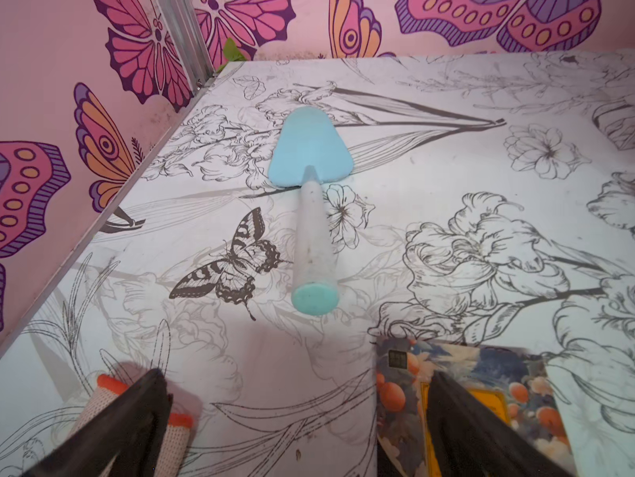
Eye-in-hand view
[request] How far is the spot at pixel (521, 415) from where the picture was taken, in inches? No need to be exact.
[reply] Somewhere near 5 in.
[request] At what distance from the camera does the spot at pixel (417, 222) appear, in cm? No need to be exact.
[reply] Around 20 cm.
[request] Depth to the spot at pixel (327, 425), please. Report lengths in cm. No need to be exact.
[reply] It's roughly 14 cm from the lens.
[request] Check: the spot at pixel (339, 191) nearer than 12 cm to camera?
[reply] No.
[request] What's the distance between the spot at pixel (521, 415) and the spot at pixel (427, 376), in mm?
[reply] It comes to 40 mm.
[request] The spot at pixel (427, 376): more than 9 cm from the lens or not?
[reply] Yes.
